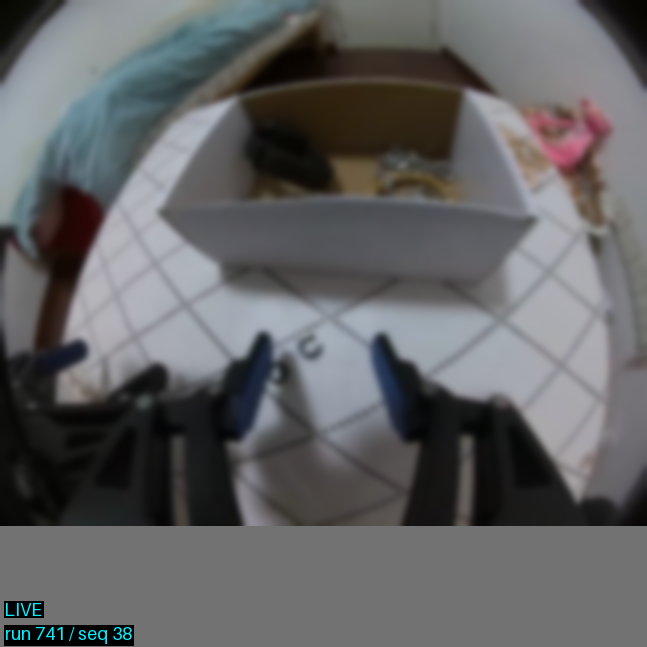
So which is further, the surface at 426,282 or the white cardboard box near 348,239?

the surface at 426,282

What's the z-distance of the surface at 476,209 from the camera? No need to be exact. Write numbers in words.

eight centimetres

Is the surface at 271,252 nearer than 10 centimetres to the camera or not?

no

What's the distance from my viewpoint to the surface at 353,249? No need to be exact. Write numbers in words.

twelve centimetres

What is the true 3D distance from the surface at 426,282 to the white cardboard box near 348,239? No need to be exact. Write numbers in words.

six centimetres

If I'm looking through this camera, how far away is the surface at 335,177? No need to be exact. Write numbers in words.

eighteen centimetres

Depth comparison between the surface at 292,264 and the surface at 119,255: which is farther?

the surface at 119,255

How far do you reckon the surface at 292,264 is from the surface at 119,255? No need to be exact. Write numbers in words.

twenty-one centimetres

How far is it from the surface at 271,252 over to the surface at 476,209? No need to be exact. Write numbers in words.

ten centimetres

